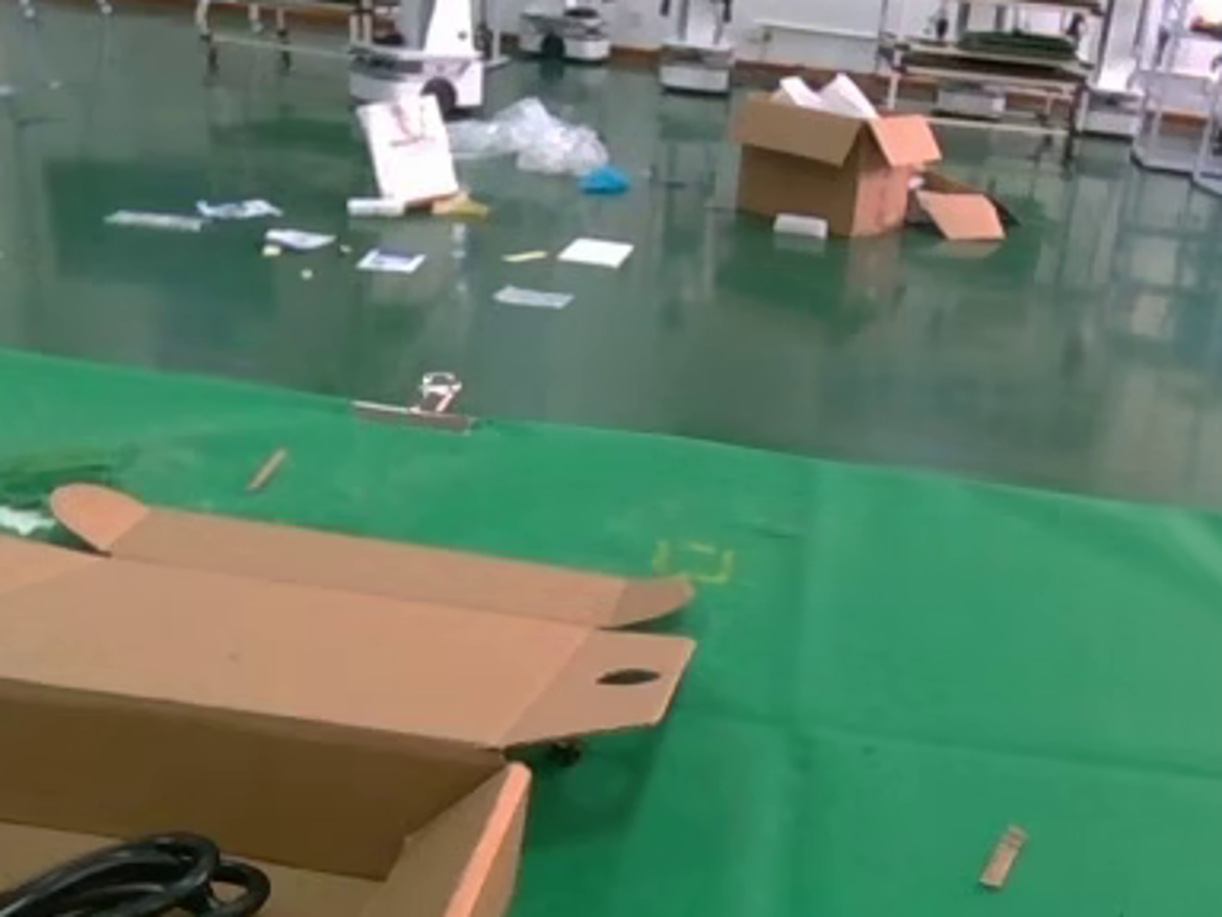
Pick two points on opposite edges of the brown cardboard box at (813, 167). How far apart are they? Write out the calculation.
Actual size ≈ 55.8 cm
Endpoints: (744, 158), (908, 181)
Size in the image = √((908 − 744)² + (181 − 158)²) = 166 px
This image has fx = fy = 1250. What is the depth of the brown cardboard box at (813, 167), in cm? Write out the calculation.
Distance from the camera = focal length × actual size ÷ size in the image = 1250 × 55.8 ÷ 166 = 420.2 cm
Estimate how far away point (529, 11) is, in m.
6.048
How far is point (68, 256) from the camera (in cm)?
321.8
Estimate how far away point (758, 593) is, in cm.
60.6
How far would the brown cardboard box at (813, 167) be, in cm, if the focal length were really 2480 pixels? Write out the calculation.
Distance from the camera = focal length × actual size ÷ size in the image = 2480 × 55.8 ÷ 166 = 833.6 cm
